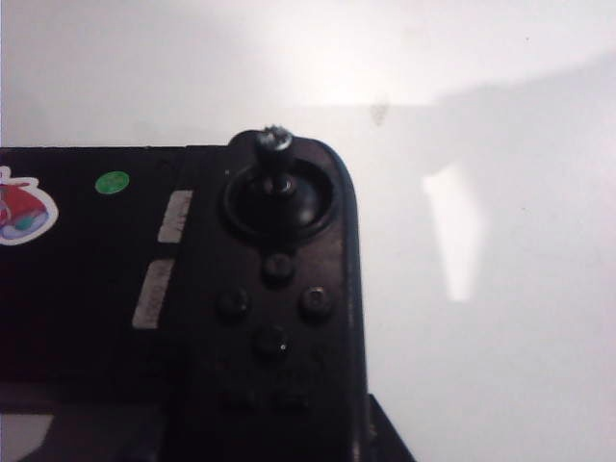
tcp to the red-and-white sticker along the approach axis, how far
0.045m

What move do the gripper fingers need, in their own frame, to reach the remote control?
0.020m left, then 0.023m up, then 0.013m forward

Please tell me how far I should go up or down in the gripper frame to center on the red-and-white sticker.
0.021m up

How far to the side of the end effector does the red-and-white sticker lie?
0.073m left

